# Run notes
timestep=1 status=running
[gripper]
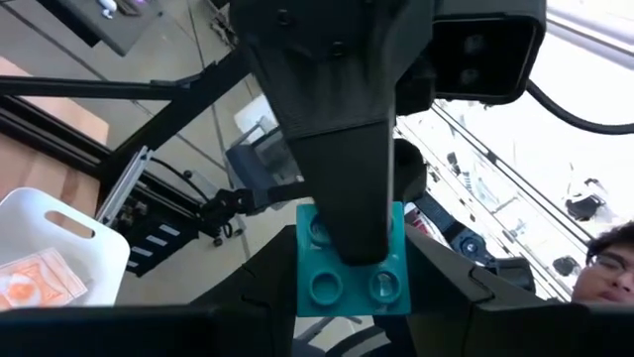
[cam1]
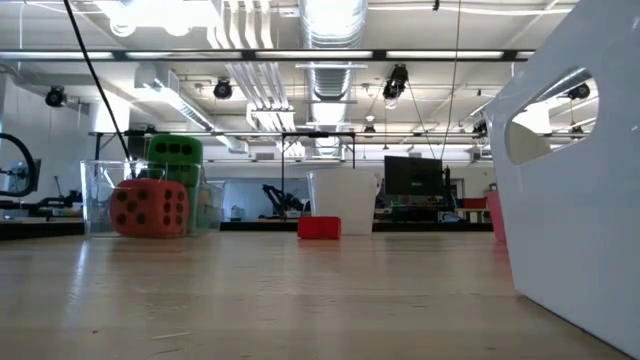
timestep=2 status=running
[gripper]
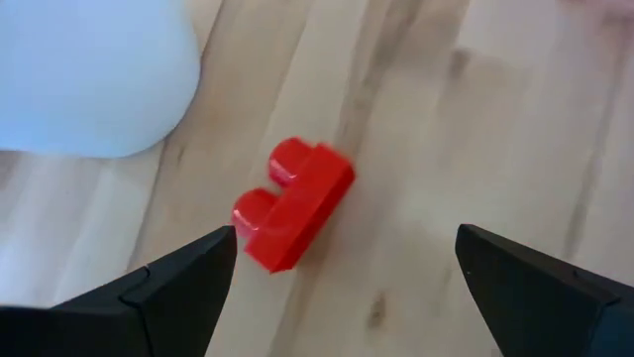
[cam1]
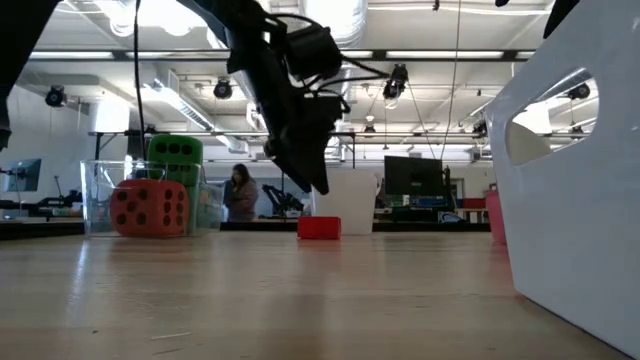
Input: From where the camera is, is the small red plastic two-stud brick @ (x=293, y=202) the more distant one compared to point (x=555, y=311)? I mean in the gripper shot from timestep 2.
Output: yes
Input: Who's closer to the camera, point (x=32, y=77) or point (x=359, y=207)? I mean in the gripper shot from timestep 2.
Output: point (x=32, y=77)
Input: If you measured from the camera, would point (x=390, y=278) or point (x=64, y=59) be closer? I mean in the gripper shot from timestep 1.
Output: point (x=390, y=278)
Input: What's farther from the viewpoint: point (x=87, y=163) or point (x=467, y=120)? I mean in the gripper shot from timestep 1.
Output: point (x=467, y=120)
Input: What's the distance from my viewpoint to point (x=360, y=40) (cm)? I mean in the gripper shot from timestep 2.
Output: 19
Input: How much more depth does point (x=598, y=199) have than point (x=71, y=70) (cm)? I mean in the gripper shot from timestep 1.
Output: 103
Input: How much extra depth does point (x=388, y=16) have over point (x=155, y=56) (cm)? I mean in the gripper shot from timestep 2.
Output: 4
